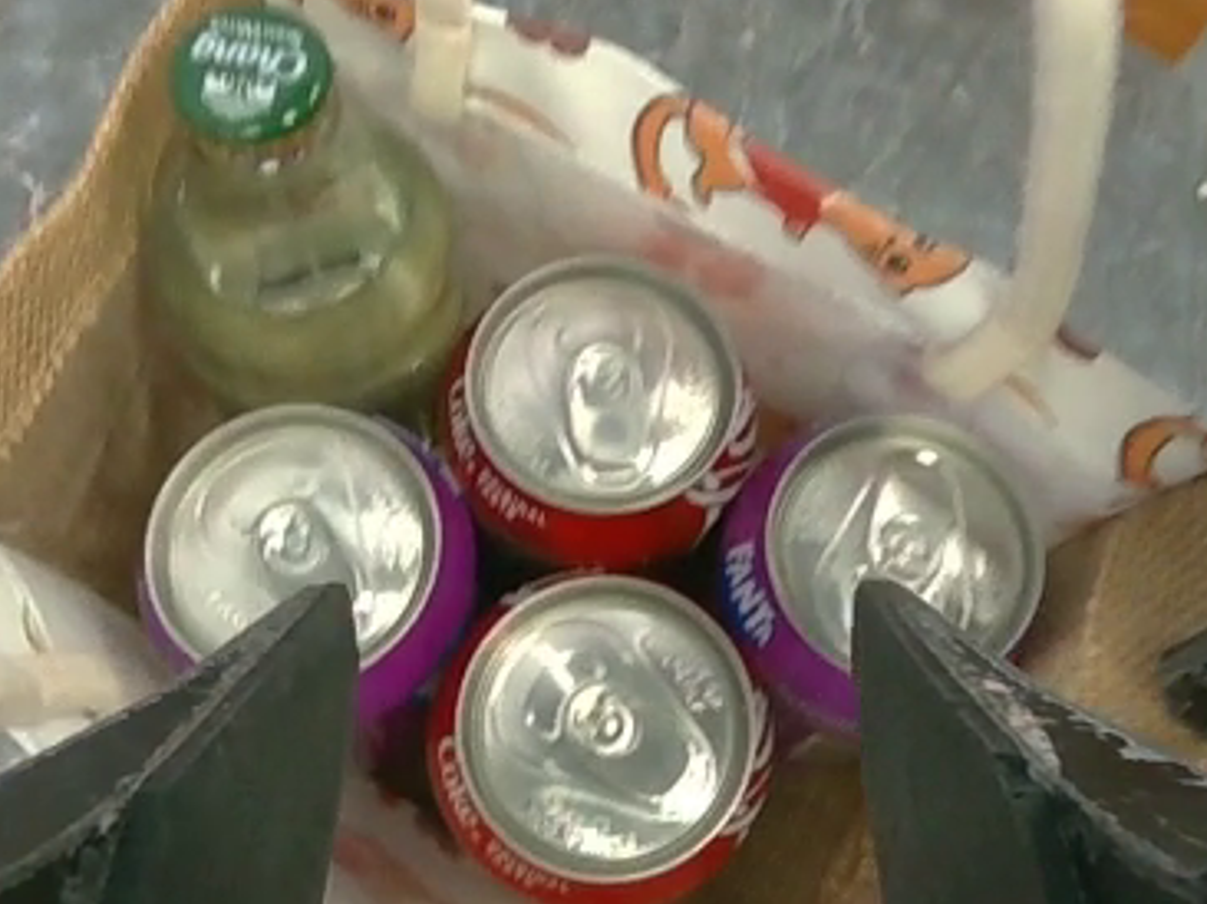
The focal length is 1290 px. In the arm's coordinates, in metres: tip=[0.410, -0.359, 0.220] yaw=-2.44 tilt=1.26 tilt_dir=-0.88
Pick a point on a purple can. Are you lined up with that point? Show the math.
Purple can: at (301, 493)
Going straight down, the gripper lands at: (582, 729)
Error right in the picture ~ -0.053 m
Error up in the picture ~ 0.043 m
Picture right, in the arm's axes = (cos(yaw), sin(yaw)) = (cos(-2.44), sin(-2.44)) = (-0.764, -0.645)
Picture up, in the arm's axes = (-sin(yaw), cos(yaw)) = (0.645, -0.764)
Move = error right * picture right + error up * picture up = -0.053 * (-0.764, -0.645) + 0.043 * (0.645, -0.764) = (0.068, 0.001) m
Goal = tip + move = (0.410, -0.359) + (0.068, 0.001) = (0.478, -0.358) m
Distance to move = sqrt(0.068**2 + 0.001**2) = 0.068 m
Lined up (within 0.02 m)? 0.068 >= 0.02, so no
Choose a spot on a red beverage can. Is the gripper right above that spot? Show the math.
Red beverage can: at (601, 737)
Going straight down, the gripper lands at: (582, 729)
Error right in the picture ~ 0.003 m
Error up in the picture ~ -0.001 m
Picture right, in the arm's axes = (cos(yaw), sin(yaw)) = (cos(-2.44), sin(-2.44)) = (-0.764, -0.645)
Picture up, in the arm's axes = (-sin(yaw), cos(yaw)) = (0.645, -0.764)
Move = error right * picture right + error up * picture up = 0.003 * (-0.764, -0.645) + (-0.001) * (0.645, -0.764) = (-0.003, -0.001) m
Goal = tip + move = (0.410, -0.359) + (-0.003, -0.001) = (0.407, -0.360) m
Distance to move = sqrt((-0.003)**2 + (-0.001)**2) = 0.003 m
Lined up (within 0.02 m)? 0.003 < 0.02, so yes
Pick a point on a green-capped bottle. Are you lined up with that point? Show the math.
Green-capped bottle: at (301, 212)
Going straight down, the gripper lands at: (582, 729)
Error right in the picture ~ -0.052 m
Error up in the picture ~ 0.089 m
Picture right, in the arm's axes = (cos(yaw), sin(yaw)) = (cos(-2.44), sin(-2.44)) = (-0.764, -0.645)
Picture up, in the arm's axes = (-sin(yaw), cos(yaw)) = (0.645, -0.764)
Move = error right * picture right + error up * picture up = -0.052 * (-0.764, -0.645) + 0.089 * (0.645, -0.764) = (0.097, -0.034) m
Goal = tip + move = (0.410, -0.359) + (0.097, -0.034) = (0.507, -0.393) m
Distance to move = sqrt(0.097**2 + (-0.034)**2) = 0.103 m
Lined up (within 0.02 m)? 0.103 >= 0.02, so no
